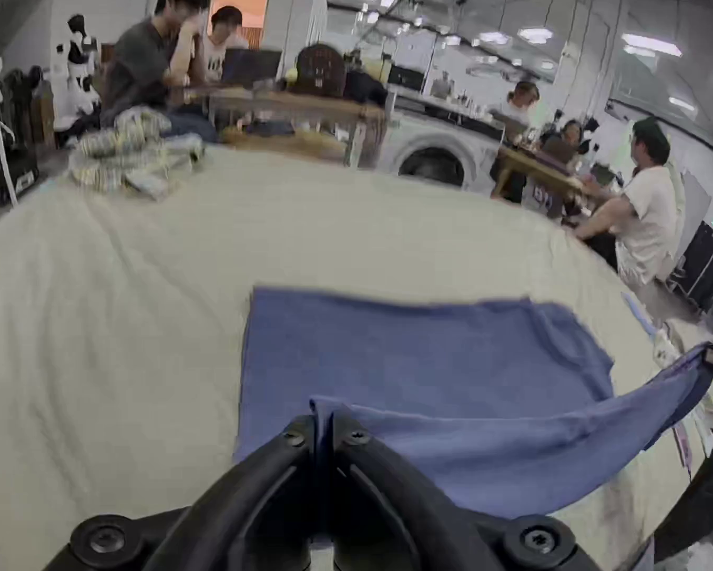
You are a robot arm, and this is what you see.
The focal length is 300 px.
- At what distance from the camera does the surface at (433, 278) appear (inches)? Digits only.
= 20.8
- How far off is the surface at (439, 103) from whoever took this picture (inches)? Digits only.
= 46.0
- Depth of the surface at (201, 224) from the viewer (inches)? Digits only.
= 18.8
